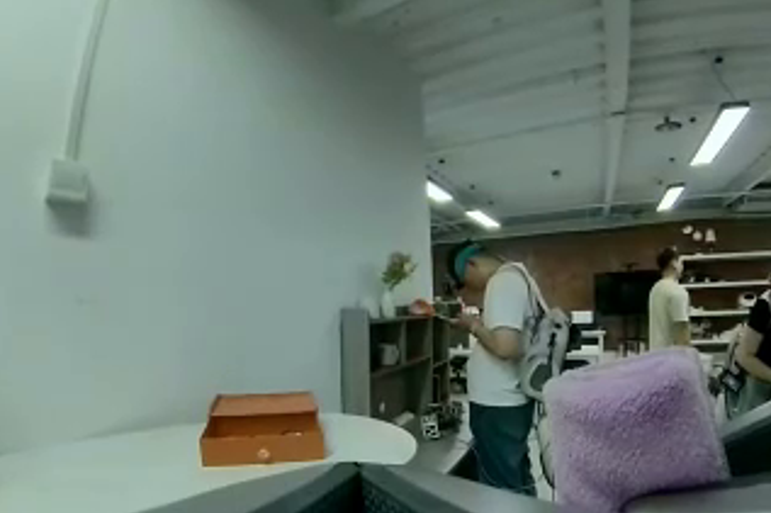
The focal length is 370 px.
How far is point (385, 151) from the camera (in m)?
1.885
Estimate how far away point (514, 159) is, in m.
3.648
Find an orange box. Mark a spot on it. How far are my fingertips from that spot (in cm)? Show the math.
Where the fingertips would meet: pixel (381, 454), depth ≈ 11.0 cm
Orange box: pixel (246, 426), depth ≈ 78.8 cm
Forward = object depth − fingertip depth = 78.8 − 11.0 = 67.8 cm
Right of the fingertips ≈ -25.6 cm
Down from the fingertips ≈ 26.8 cm
Straight-line distance = √(forward² + right² + down²) = √(67.8² + (-25.6)² + 26.8²) = 77.3 cm
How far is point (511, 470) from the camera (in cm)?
143.3
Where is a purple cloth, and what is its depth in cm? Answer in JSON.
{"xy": [636, 426], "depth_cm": 10.0}
